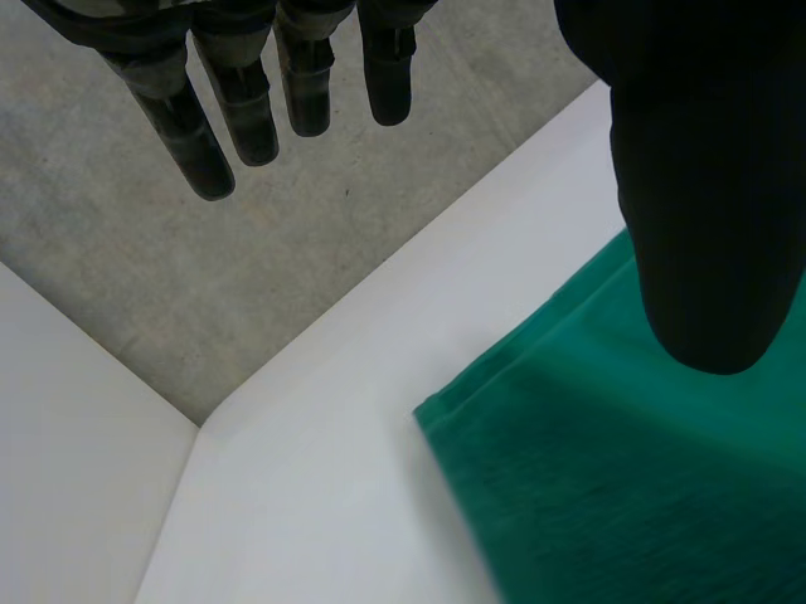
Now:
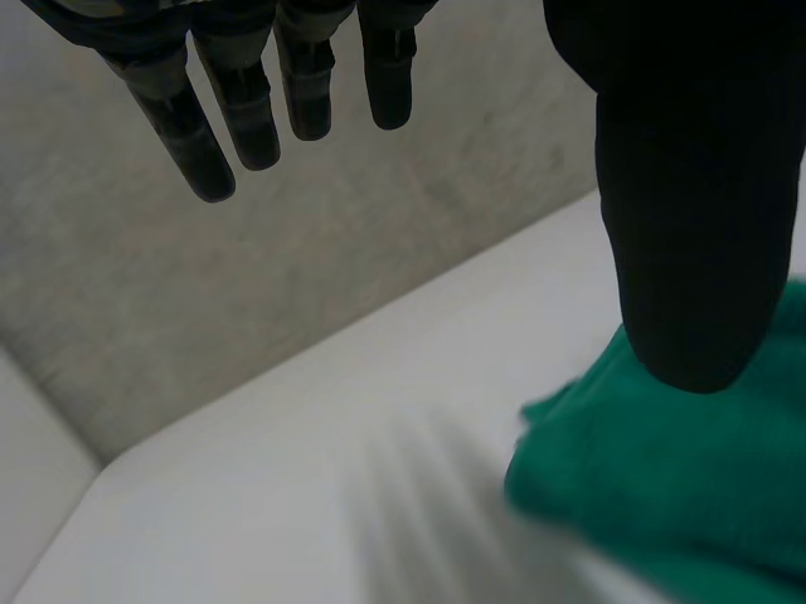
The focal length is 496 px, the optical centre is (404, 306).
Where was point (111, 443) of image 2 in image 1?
[202, 402]
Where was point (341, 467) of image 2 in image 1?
[468, 350]
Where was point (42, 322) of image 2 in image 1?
[106, 291]
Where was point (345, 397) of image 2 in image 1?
[441, 292]
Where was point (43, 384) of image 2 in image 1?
[123, 354]
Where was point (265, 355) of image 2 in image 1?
[335, 283]
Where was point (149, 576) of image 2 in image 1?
[287, 500]
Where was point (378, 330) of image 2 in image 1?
[452, 227]
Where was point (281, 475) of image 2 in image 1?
[398, 377]
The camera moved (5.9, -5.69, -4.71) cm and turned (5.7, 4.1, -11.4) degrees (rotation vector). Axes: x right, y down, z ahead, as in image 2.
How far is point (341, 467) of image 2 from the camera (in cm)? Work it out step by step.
In image 1: (468, 350)
Lens distortion: small
With the camera's turn undone = (468, 350) rotated by (-5.7, -4.1, 11.4) degrees = (418, 408)
Parallax in x = 418 - 341 = 77 px
Pixels from centre = 418 - 404 = 14 px
Depth = (focal length · move right - pixels from centre · move ahead) / parallax = (496 · 5.9 - 14 · (-4.71)) / 77 = (2926.4 - (-65.94)) / 77 = 2992.34 / 77 = 38.9 cm
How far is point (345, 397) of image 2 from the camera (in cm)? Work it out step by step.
In image 1: (441, 292)
Lens distortion: small
With the camera's turn undone = (441, 292) rotated by (-5.7, -4.1, 11.4) degrees = (403, 345)
Parallax in x = 403 - 345 = 58 px
Pixels from centre = 403 - 404 = -1 px
Depth = (focal length · move right - pixels from centre · move ahead) / parallax = (496 · 5.9 - (-1) · (-4.71)) / 58 = (2926.4 - 4.71) / 58 = 2921.69 / 58 = 50.4 cm
